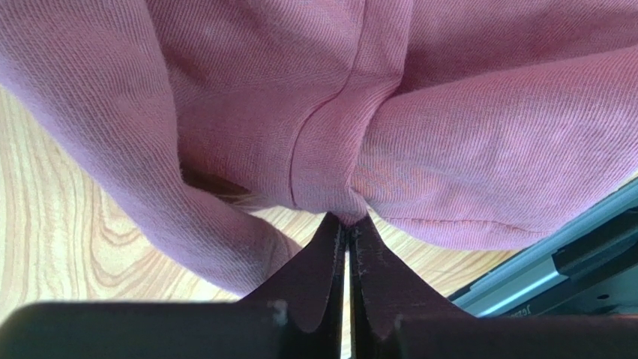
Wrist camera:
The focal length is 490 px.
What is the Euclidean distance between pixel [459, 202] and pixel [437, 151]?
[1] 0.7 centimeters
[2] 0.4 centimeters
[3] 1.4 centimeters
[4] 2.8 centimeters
4

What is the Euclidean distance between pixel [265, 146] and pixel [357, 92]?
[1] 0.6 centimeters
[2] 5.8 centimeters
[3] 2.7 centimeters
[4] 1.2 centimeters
3

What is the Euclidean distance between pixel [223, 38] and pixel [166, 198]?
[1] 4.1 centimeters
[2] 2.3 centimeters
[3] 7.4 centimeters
1

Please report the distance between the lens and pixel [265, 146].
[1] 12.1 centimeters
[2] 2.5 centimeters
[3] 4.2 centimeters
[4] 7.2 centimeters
1

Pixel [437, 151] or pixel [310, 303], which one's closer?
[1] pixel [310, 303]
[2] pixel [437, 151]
1

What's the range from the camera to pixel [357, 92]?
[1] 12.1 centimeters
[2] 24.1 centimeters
1

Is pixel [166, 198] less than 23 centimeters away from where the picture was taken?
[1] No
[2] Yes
2

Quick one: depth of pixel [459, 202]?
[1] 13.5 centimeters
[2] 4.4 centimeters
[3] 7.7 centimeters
1

